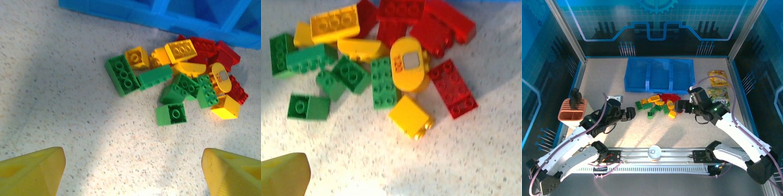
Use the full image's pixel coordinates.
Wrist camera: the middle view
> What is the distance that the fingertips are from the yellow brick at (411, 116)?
I'd put it at 150 millimetres.
